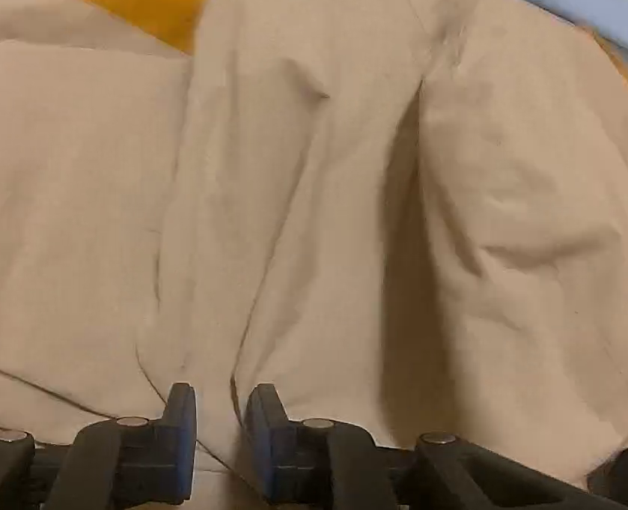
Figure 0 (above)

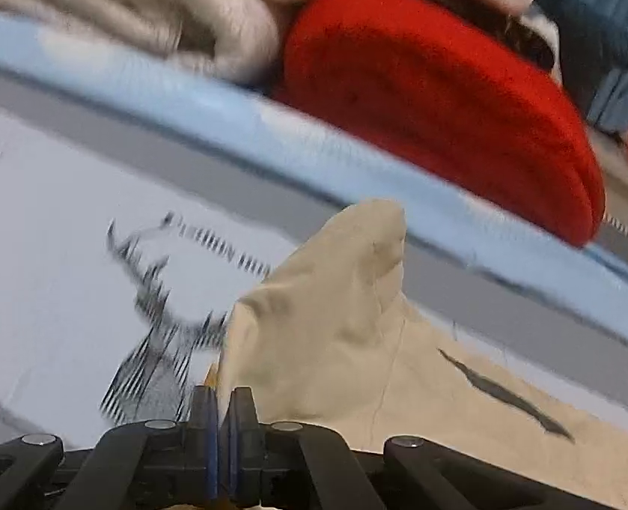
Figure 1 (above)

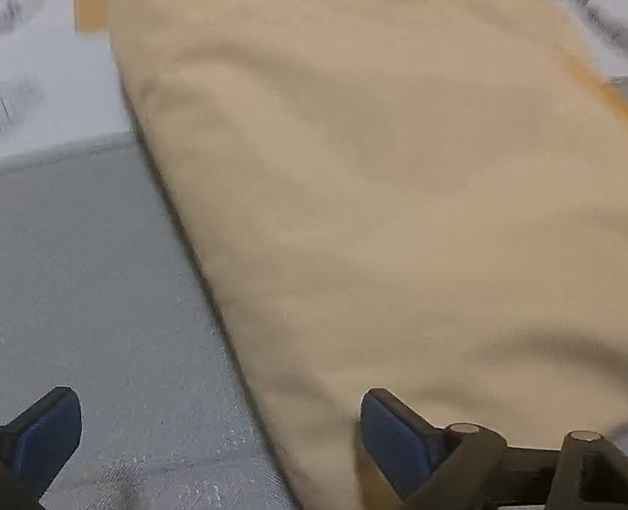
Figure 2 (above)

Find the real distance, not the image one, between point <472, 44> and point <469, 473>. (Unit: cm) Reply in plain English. 25.2 cm
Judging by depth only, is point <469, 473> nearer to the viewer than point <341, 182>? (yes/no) Yes.
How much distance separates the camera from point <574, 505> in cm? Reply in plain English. The depth is 7.1 cm.
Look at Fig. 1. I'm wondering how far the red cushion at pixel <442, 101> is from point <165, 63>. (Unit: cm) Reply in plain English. My estimate is 38.8 cm.
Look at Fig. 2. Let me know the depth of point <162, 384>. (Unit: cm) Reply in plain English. Maybe 24.6 cm.
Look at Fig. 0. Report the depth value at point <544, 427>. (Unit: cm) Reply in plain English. Close to 13.6 cm.
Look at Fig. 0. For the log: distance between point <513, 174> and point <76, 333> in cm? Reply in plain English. That's roughly 13.2 cm.
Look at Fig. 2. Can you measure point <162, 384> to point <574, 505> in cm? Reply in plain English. My estimate is 20.8 cm.
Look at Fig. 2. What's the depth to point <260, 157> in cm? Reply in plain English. That's 22.2 cm.
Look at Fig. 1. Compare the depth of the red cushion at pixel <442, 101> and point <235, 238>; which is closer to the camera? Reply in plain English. It looks like point <235, 238> is nearer.
